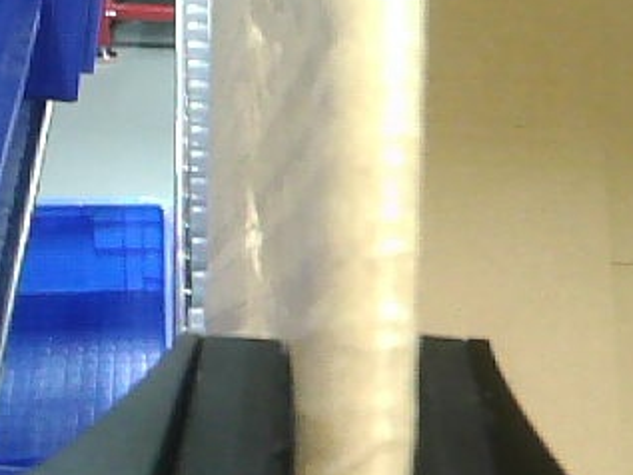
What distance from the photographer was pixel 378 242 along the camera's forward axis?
91 millimetres

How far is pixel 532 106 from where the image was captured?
34.4cm

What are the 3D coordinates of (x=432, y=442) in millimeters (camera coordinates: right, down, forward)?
(11, 19, 93)

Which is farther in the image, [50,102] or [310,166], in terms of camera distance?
[50,102]

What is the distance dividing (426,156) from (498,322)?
0.062 m

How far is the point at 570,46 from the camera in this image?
345 mm

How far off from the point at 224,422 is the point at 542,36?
275mm

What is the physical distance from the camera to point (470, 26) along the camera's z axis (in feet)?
1.117

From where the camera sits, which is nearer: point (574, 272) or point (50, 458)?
point (50, 458)

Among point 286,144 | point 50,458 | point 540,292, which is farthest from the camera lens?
point 540,292

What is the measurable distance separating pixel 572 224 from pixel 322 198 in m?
0.266

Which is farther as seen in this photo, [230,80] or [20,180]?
[20,180]

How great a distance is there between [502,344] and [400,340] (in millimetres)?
237

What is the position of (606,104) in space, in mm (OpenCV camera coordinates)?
(103, -48, 350)

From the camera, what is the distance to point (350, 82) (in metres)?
0.093

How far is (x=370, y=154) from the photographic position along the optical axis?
0.091 m

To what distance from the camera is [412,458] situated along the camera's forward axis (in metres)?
0.091

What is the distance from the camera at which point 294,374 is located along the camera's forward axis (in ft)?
0.346

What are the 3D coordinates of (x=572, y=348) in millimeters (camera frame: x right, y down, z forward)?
(87, 37, 339)

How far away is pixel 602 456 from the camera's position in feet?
1.086

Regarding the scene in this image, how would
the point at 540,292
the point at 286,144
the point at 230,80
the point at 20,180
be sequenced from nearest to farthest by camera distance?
the point at 286,144 < the point at 230,80 < the point at 540,292 < the point at 20,180

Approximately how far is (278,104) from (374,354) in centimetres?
3.9

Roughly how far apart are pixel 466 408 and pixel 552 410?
23.9 centimetres
